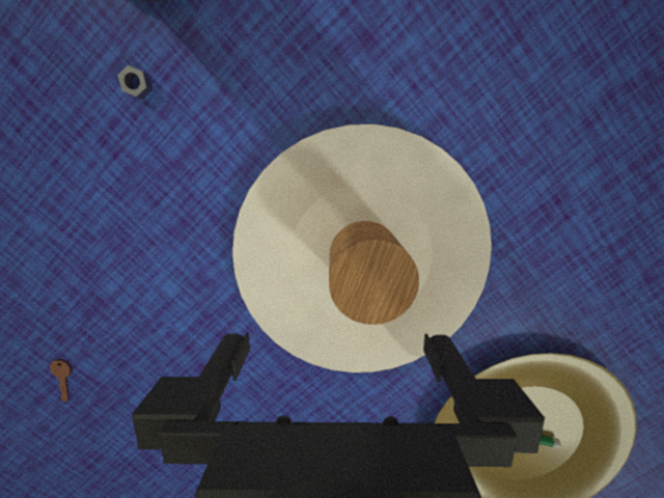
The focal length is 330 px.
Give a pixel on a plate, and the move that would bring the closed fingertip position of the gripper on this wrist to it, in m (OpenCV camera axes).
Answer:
[339,197], offset (0.004, -0.092, 0.111)

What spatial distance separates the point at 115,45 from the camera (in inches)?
10.01

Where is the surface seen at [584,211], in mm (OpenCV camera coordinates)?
(222, -33, 289)

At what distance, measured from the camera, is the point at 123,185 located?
282mm

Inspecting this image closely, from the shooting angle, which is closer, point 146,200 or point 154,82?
point 154,82

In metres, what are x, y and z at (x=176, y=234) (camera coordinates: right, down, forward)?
(-0.139, -0.013, 0.294)

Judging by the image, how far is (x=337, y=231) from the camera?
0.289 metres

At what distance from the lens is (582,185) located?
0.283 meters

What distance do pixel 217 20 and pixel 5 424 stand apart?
0.455 m

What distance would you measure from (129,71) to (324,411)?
1.154 ft

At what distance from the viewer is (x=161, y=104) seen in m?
0.265

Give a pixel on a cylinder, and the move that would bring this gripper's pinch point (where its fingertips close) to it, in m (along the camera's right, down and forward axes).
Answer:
(370,274), offset (0.024, -0.030, 0.055)

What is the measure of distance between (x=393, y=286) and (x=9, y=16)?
353 mm

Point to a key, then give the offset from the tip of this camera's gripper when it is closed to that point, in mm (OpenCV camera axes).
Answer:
(62, 374), offset (-271, 77, 157)

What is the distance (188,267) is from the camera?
0.302 m

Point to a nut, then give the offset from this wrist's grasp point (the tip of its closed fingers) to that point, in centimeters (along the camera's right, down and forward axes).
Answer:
[128,79], offset (-16.1, -18.0, 8.6)

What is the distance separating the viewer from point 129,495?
0.373 m

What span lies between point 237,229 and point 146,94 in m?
0.128

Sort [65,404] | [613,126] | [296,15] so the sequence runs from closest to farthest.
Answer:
[296,15]
[613,126]
[65,404]

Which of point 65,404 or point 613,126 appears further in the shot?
point 65,404

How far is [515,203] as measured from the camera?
0.941ft
